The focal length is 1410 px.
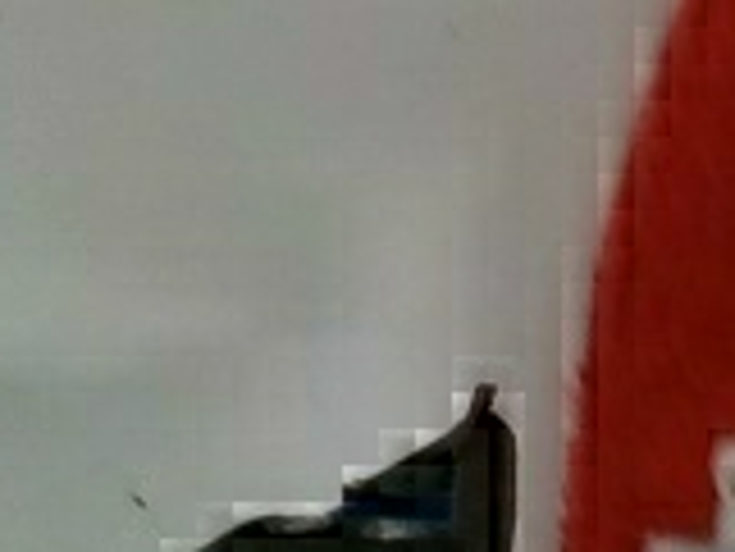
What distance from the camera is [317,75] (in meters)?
0.20

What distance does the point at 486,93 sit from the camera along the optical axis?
0.662 ft

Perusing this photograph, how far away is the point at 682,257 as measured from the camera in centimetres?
17.4

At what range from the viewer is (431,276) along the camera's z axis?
0.663ft

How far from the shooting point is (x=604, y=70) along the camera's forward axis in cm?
20.0
